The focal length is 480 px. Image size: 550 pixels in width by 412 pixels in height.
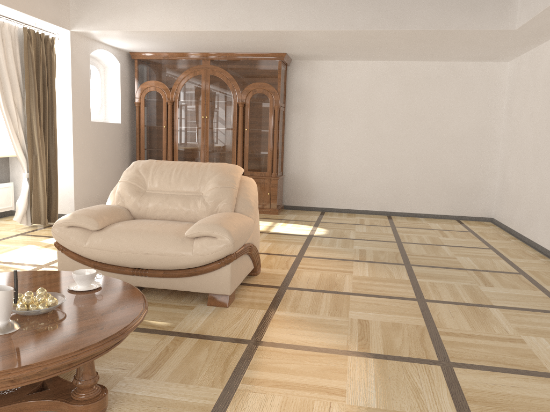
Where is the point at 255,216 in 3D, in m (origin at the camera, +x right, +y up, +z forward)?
(-0.15, -0.08, 3.71)

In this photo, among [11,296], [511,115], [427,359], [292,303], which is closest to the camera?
[11,296]

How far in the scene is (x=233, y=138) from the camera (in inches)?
276

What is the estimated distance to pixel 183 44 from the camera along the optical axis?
6299 mm

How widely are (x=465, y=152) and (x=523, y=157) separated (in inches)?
45.3

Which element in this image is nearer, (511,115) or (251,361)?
(251,361)

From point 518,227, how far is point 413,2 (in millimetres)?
3020

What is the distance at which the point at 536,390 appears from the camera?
220 centimetres

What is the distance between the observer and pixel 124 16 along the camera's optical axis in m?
5.57

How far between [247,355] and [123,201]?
1.83 metres

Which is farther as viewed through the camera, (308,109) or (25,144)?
(308,109)

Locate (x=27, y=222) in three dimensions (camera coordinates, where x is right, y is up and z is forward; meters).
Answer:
(-2.83, -0.19, 5.45)

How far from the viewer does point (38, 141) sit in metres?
5.30

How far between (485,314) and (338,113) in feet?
15.1

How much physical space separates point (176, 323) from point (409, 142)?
5277 mm

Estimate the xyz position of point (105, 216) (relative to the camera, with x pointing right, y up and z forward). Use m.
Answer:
(-1.20, -0.07, 3.36)

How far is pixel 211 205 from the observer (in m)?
3.58

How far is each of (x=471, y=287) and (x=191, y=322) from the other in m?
2.24

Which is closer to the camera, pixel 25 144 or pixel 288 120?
pixel 25 144

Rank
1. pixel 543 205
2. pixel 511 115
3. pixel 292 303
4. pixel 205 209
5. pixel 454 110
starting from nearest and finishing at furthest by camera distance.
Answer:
pixel 292 303, pixel 205 209, pixel 543 205, pixel 511 115, pixel 454 110

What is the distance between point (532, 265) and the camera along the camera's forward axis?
4543 mm

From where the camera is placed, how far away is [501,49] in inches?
231

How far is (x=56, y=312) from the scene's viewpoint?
74.7 inches
